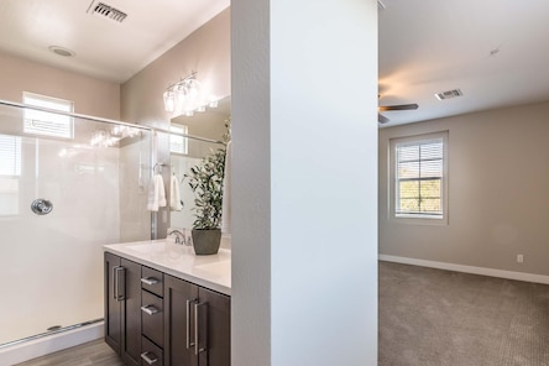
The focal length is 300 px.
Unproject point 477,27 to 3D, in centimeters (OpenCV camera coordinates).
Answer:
(175, -131, 253)

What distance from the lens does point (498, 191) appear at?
4337mm

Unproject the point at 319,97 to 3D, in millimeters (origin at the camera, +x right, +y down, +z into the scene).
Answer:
(175, -307, 1116)

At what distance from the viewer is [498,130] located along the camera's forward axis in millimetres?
4418

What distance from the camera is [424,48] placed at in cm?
292

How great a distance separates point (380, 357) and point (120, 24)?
363 cm

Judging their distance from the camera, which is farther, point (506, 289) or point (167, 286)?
point (506, 289)

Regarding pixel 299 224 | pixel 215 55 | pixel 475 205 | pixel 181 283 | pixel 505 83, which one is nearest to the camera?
pixel 299 224

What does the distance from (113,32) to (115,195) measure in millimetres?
1582

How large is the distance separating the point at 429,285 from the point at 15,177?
4890mm

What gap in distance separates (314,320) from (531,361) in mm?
2162

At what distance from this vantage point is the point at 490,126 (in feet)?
14.8

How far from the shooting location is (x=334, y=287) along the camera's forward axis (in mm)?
1134

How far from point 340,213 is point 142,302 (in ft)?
4.65

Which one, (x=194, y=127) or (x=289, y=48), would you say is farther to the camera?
(x=194, y=127)

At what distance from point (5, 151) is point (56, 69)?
150 cm

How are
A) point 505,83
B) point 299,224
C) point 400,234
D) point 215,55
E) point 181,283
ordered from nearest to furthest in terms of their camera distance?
point 299,224, point 181,283, point 215,55, point 505,83, point 400,234

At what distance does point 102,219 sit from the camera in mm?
3250

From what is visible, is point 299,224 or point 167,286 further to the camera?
point 167,286

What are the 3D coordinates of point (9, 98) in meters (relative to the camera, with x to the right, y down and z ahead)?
(-2.84, -0.88, 3.63)

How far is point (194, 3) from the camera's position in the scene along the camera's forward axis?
2.62m

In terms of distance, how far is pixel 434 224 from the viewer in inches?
195

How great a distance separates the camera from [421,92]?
157 inches
